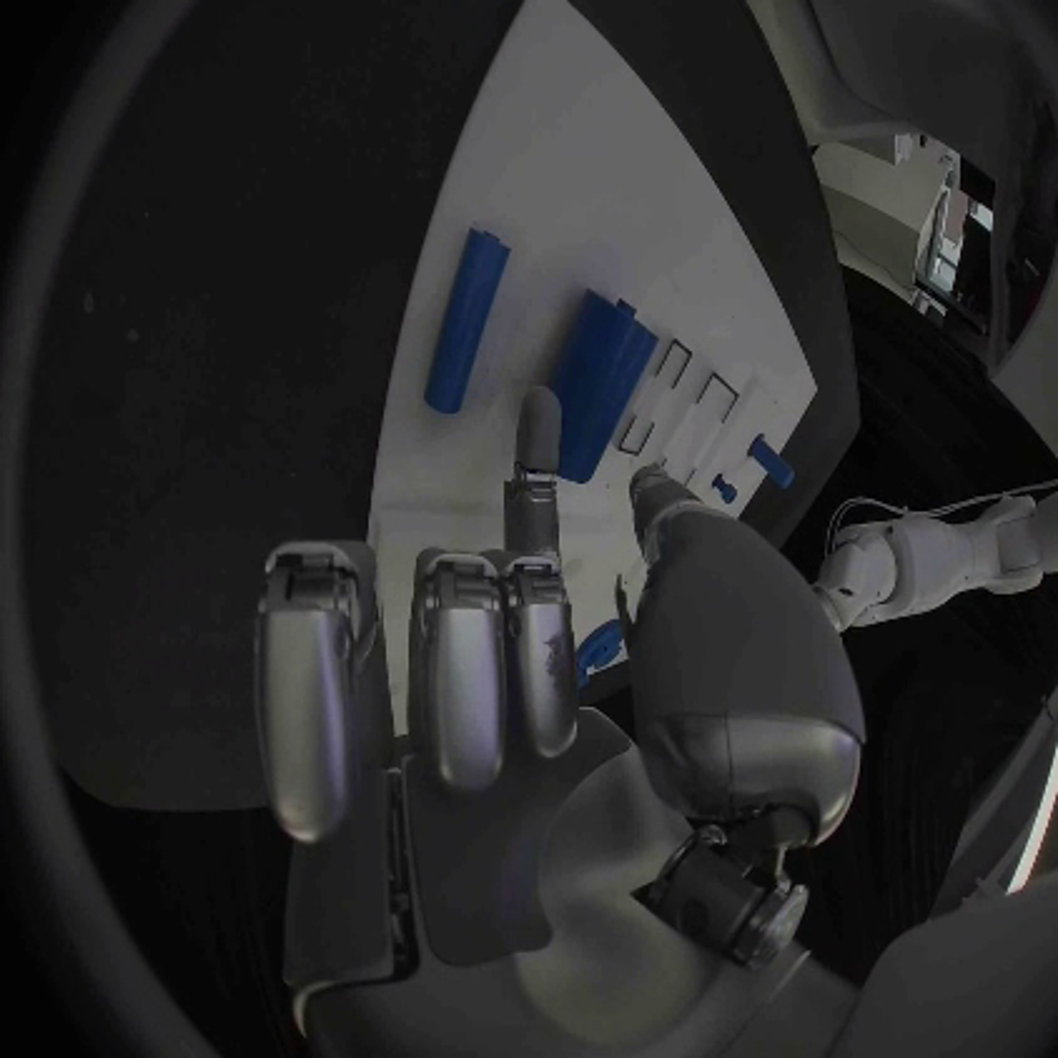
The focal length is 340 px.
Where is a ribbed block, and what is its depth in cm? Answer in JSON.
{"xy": [607, 369], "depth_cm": 12.1}
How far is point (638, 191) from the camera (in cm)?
11.3
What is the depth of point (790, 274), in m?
0.194
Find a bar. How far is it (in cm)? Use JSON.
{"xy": [462, 322], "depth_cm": 9.8}
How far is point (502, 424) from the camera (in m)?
0.143
